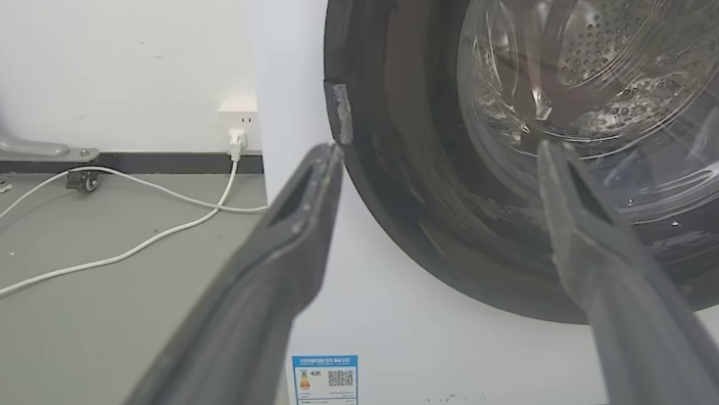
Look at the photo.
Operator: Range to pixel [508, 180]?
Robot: about 436 millimetres
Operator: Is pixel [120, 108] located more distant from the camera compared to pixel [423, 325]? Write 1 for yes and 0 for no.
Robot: 1
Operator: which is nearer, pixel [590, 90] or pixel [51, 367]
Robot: pixel [590, 90]
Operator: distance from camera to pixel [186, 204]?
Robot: about 1125 millimetres
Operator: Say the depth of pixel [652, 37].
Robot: about 407 millimetres
